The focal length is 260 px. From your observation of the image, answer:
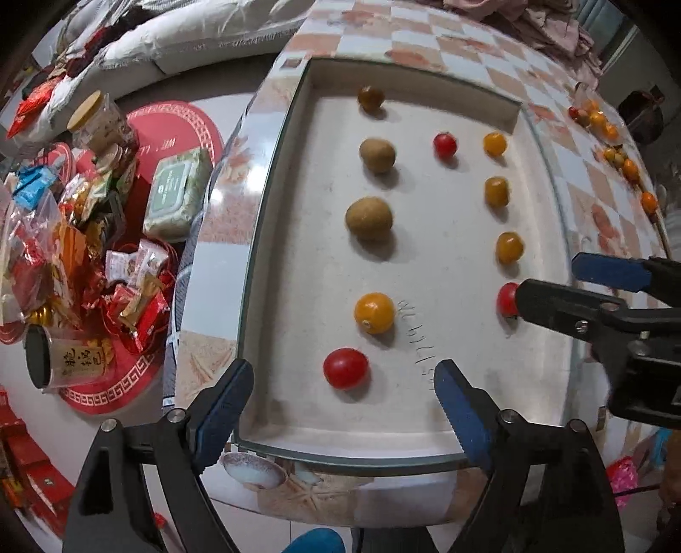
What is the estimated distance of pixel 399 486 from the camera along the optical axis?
13.3cm

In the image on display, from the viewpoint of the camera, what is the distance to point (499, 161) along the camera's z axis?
18.3 cm

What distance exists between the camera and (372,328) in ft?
0.453

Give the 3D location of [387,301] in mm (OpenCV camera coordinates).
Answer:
(24, 6, 139)

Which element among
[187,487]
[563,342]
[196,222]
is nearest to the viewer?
[187,487]

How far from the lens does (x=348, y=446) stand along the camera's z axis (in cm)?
12.9

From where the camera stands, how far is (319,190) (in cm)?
16.8

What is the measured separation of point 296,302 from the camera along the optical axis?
154 mm

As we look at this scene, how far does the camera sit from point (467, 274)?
0.160 metres

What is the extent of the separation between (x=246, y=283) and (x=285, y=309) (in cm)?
3.6

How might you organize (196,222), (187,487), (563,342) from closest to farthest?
(187,487), (563,342), (196,222)

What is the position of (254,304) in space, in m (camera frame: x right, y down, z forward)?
(-0.047, 0.007, 0.134)

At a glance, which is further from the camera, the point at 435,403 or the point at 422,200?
the point at 422,200

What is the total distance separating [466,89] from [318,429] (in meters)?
0.303

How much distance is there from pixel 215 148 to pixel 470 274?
480 millimetres

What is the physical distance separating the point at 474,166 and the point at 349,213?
124mm

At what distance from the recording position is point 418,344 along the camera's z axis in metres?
0.150

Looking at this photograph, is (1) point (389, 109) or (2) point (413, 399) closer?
(2) point (413, 399)

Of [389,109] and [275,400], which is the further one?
[389,109]

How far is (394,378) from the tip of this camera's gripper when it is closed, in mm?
39

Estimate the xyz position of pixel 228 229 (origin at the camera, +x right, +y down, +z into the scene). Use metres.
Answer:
(-0.079, -0.042, 0.166)

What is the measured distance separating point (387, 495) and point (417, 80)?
0.330 m

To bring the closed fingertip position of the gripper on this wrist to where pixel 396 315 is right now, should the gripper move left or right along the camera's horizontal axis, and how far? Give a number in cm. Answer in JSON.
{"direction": "right", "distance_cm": 3.2}

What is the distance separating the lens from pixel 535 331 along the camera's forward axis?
0.511ft

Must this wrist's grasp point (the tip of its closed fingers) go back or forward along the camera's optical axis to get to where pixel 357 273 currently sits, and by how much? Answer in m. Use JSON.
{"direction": "forward", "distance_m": 0.027}

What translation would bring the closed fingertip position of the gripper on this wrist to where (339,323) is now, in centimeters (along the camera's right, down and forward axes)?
(-0.2, -1.6, 2.2)

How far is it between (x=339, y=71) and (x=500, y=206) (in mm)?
179
